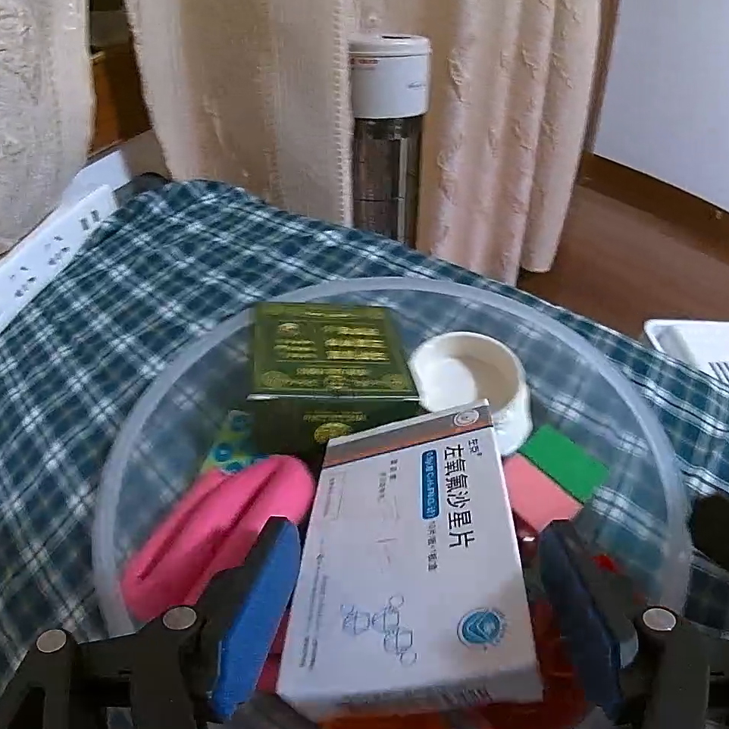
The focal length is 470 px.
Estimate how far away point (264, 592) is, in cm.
9.0
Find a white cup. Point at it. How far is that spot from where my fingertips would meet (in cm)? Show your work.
Where the fingertips would meet: at (415, 524), depth ≈ 13.1 cm
White cup: at (468, 375), depth ≈ 21.6 cm
Ahead = object depth − fingertip depth = 21.6 − 13.1 = 8.5 cm
Right of the fingertips ≈ 2.4 cm
Down from the fingertips ≈ -4.8 cm
Total distance = √(ahead² + right² + down²) = √(8.5² + 2.4² + (-4.8)²) = 10.1 cm
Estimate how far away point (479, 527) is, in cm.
12.0
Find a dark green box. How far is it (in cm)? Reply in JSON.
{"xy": [328, 360], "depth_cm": 18.0}
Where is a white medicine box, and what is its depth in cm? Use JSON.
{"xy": [415, 557], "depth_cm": 11.7}
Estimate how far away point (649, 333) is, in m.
0.459
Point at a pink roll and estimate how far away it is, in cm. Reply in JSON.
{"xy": [218, 534], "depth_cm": 13.5}
